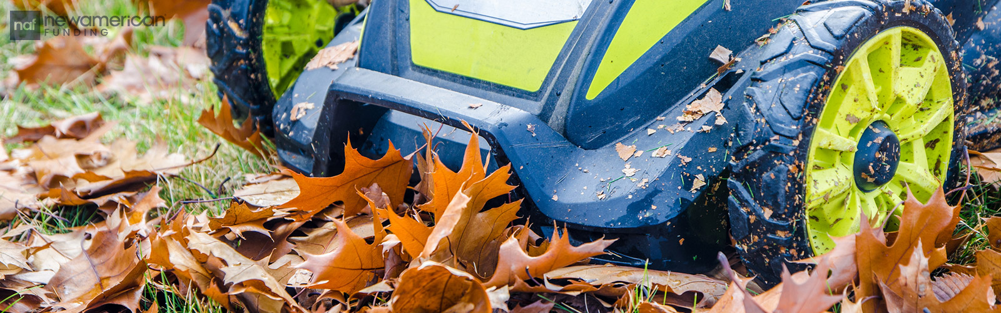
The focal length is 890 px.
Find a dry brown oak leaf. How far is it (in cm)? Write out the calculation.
Position in the image: (351, 183)
Endpoints: (278, 206), (413, 164)
Apparent span = √((413 − 278)² + (206 − 164)²) = 141 px
Actual span ≈ 10.0 cm
Depth = focal length × actual span / apparent span = 890 × 10.0 / 141 = 63.1 cm
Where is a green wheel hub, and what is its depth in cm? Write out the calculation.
Position in the image: (865, 143)
Endpoints: (823, 252), (927, 35)
Apparent span = √((927 − 823)² + (252 − 35)²) = 241 px
Actual span ≈ 15.4 cm
Depth = focal length × actual span / apparent span = 890 × 15.4 / 241 = 56.9 cm
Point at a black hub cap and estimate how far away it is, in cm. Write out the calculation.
Position in the image: (876, 156)
Endpoints: (867, 191), (885, 123)
Apparent span = √((885 − 867)² + (191 − 123)²) = 70 px
Actual span ≈ 4.5 cm
Depth = focal length × actual span / apparent span = 890 × 4.5 / 70 = 57.2 cm
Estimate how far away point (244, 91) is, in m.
0.801
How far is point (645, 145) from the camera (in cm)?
58.9
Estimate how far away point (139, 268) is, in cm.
59.3
